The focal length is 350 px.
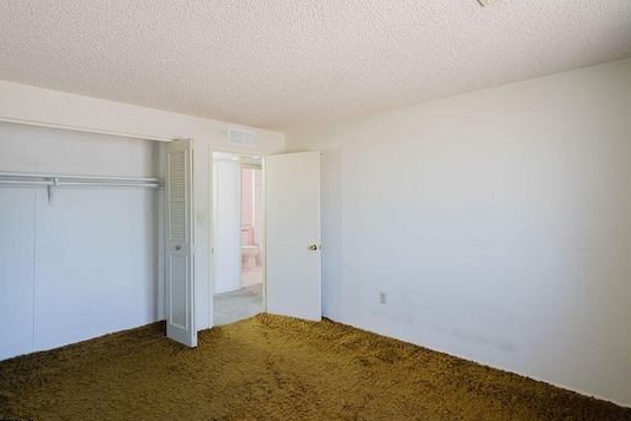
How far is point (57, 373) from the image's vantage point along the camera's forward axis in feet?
9.66

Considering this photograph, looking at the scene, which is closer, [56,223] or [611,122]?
[611,122]

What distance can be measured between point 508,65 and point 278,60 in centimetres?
159

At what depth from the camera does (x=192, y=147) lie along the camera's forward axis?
3356 mm

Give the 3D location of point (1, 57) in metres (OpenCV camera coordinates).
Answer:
(-1.98, -0.97, 2.22)

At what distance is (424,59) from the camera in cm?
224

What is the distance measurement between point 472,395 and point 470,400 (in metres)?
0.07

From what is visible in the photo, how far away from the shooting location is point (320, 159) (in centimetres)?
414

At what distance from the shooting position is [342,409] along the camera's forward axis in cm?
239

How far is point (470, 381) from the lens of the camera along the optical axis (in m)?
2.70

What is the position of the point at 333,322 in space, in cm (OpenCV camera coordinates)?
(21, 128, 404)

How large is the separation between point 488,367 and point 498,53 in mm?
2438

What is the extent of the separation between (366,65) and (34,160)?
3139 millimetres

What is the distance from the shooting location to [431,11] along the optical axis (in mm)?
1658

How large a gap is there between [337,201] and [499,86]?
78.4 inches

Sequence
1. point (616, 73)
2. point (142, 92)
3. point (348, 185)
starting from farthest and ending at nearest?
point (348, 185)
point (142, 92)
point (616, 73)

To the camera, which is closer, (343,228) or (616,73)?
(616,73)

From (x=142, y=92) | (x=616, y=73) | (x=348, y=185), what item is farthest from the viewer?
(x=348, y=185)

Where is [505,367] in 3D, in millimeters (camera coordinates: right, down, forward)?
(1548, 1271, 2829)

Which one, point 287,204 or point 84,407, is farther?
point 287,204

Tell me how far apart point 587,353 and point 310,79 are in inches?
111

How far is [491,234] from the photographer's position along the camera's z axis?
2877 millimetres

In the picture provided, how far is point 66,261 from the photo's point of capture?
3489mm
